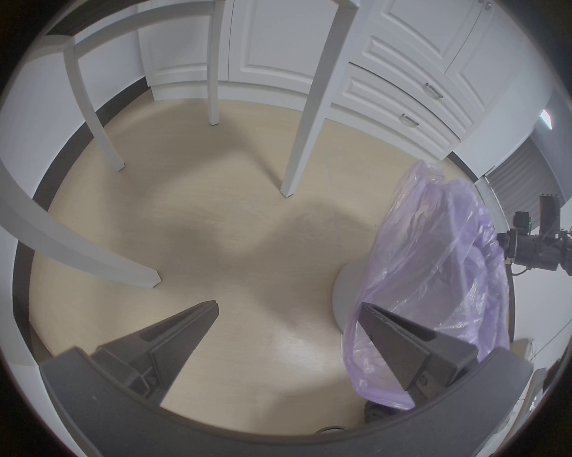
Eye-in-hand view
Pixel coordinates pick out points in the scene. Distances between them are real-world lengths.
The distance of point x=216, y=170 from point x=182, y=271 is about 25 centimeters.
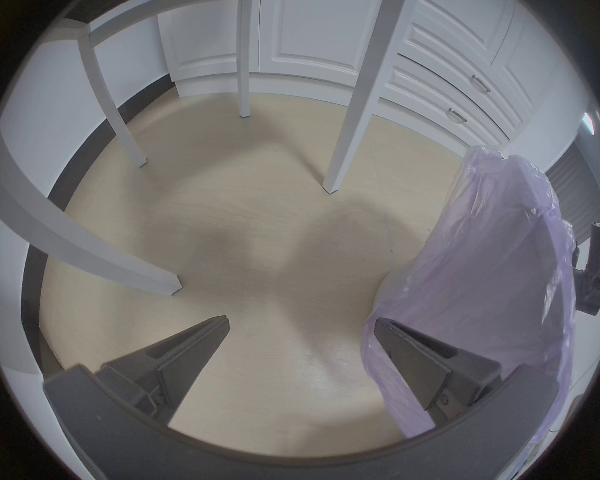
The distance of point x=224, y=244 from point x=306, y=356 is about 21 centimeters.
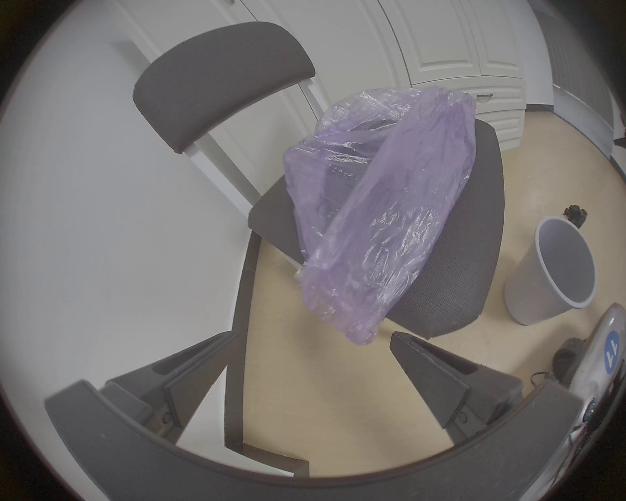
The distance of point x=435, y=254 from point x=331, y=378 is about 52 centimeters.
